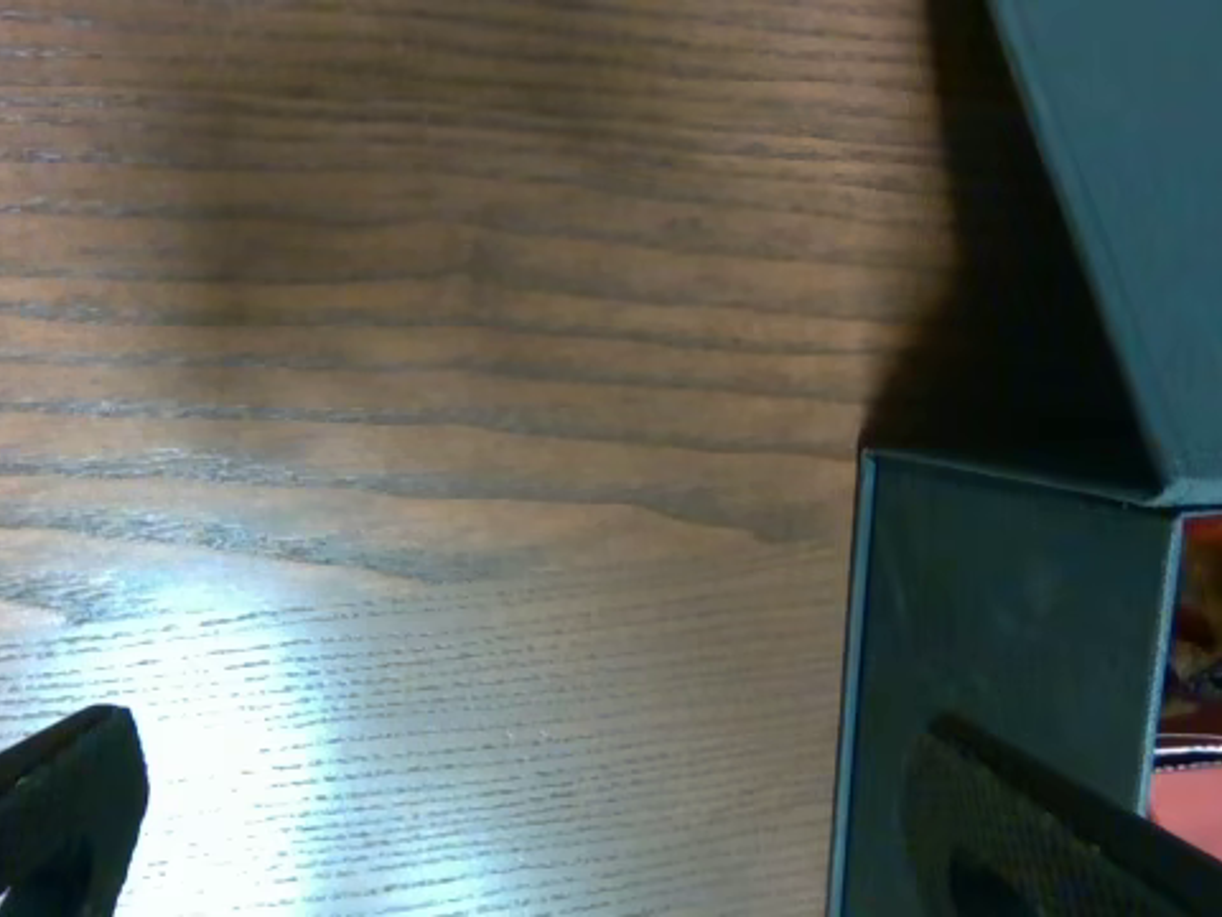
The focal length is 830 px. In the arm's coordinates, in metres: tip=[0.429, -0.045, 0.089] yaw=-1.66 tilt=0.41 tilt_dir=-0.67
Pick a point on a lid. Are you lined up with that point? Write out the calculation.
Lid: at (1167, 85)
Going straight down, the gripper lands at: (411, 558)
Offset right in the image ≈ 0.147 m
Offset up in the image ≈ 0.103 m
Image right, in the arm's axes = (cos(yaw), sin(yaw)) = (cos(-1.66), sin(-1.66)) = (-0.089, -0.996)
Image up, in the arm's axes = (-sin(yaw), cos(yaw)) = (0.996, -0.089)
Move = offset right · image right + offset up · image up = 0.147 · (-0.089, -0.996) + 0.103 · (0.996, -0.089) = (0.090, -0.156) m
Goal = tip + move = (0.429, -0.045) + (0.090, -0.156) = (0.519, -0.201) m
Length of the move = √(0.090² + (-0.156)²) = 0.180 m
Lined up (within 0.02 m)? 0.180 ≥ 0.02, so no
